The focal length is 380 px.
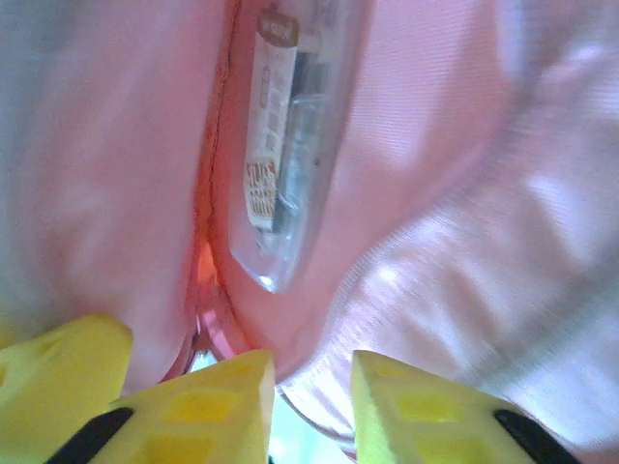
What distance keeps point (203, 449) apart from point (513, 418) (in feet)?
0.164

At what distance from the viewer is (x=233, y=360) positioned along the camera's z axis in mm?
85

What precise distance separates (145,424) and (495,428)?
0.182 ft

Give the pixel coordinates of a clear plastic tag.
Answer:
[285,145]

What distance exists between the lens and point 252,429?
67 millimetres

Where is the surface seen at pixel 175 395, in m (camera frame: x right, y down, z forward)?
(-0.024, 0.031, 0.070)

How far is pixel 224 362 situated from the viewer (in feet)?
0.271

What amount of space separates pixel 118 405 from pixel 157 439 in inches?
0.45

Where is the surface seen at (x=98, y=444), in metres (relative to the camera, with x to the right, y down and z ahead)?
(-0.031, 0.031, 0.055)

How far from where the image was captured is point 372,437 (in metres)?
0.067

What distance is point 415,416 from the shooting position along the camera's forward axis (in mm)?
73

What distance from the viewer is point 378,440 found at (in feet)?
0.204

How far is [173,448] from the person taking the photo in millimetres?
61

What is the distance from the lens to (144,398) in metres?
0.067
